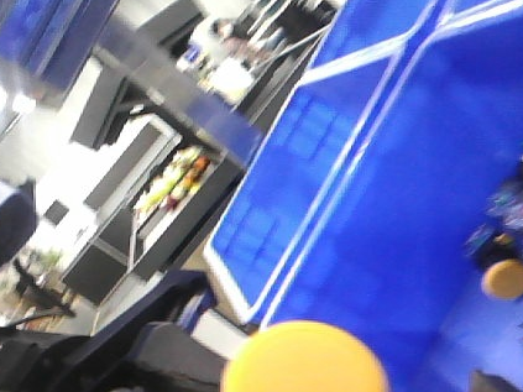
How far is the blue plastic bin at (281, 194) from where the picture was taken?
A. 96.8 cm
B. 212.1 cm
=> A. 96.8 cm
